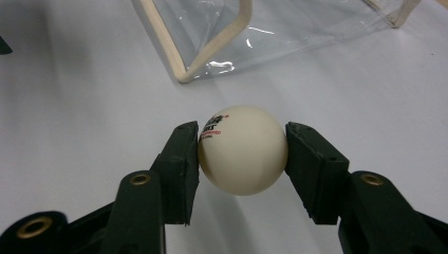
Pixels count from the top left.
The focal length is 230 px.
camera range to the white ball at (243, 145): 7.2cm
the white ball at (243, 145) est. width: 3.1cm
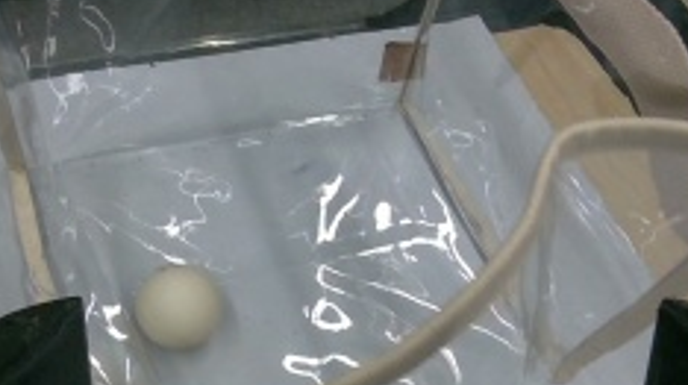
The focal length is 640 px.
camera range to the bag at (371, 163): 39.3cm
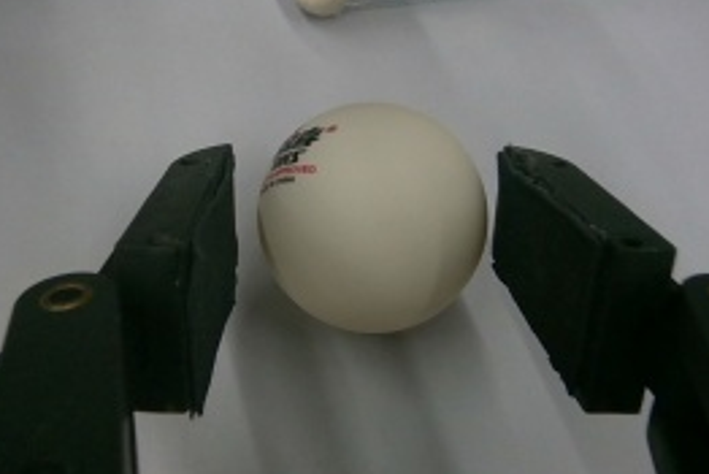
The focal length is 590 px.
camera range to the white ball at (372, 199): 7.8cm
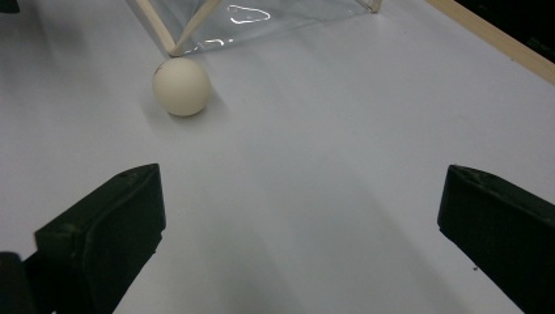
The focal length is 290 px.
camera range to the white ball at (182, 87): 18.6cm
